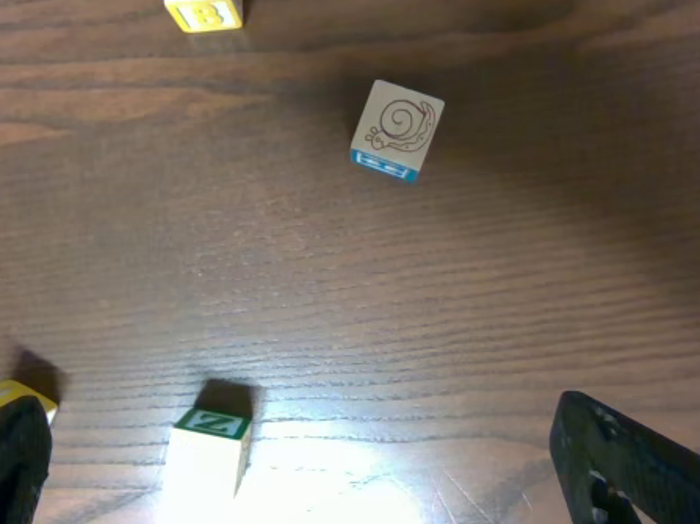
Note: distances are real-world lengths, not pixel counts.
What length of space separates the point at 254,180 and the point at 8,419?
171mm

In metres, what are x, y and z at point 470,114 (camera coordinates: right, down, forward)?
(0.054, -0.067, 0.237)

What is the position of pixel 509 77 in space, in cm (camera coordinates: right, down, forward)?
(7.1, -8.4, 23.7)

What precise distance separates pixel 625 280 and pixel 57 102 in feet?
0.92

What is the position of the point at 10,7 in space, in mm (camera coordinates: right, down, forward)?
(-172, -130, 235)

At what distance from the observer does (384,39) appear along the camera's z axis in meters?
0.24

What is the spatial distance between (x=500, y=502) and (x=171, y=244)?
7.55 inches

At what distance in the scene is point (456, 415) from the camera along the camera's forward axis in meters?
0.24

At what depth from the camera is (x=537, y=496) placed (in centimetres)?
23.8

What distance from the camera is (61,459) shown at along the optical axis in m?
0.24

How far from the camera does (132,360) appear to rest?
0.24 metres

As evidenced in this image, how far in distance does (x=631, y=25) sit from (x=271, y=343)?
21.5cm

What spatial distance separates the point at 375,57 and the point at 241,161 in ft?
0.26

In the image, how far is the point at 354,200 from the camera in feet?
0.78

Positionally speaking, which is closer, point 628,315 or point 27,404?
point 27,404

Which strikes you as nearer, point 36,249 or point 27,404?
point 27,404

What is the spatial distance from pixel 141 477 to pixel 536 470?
0.601 feet

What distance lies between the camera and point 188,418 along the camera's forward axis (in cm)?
22.1

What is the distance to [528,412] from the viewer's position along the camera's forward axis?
237 millimetres

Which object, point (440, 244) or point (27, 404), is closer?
point (27, 404)

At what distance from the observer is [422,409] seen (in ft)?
0.78
